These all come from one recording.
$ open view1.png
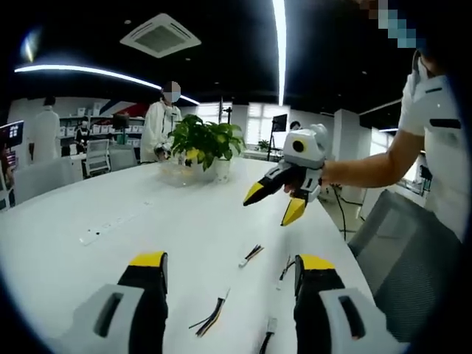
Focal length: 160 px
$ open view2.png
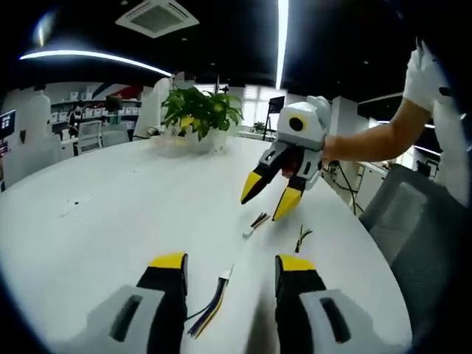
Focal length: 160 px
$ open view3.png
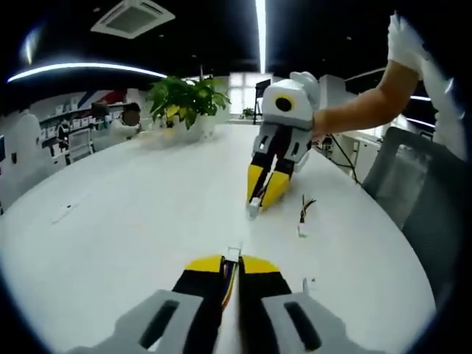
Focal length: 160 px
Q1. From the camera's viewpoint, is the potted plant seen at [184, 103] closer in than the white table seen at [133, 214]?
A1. no

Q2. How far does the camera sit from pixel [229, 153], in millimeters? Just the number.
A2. 470

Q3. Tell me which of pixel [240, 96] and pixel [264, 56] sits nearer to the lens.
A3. pixel [264, 56]

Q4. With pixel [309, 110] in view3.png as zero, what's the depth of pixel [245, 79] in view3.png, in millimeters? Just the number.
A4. 4636

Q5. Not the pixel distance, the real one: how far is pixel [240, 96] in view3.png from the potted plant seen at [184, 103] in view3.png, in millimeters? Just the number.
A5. 5403

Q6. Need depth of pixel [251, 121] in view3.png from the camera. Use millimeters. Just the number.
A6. 3275

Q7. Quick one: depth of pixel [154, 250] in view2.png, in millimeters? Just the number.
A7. 159

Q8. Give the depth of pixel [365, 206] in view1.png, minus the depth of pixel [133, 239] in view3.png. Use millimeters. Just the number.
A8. 1971

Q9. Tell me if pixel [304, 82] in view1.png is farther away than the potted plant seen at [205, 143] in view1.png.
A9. yes

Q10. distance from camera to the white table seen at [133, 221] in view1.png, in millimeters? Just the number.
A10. 337

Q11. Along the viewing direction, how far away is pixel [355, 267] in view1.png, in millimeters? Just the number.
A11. 218

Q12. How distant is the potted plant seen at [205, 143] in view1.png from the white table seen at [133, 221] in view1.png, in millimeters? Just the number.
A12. 463

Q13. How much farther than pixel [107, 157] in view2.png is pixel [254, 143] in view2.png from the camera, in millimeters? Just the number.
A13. 771

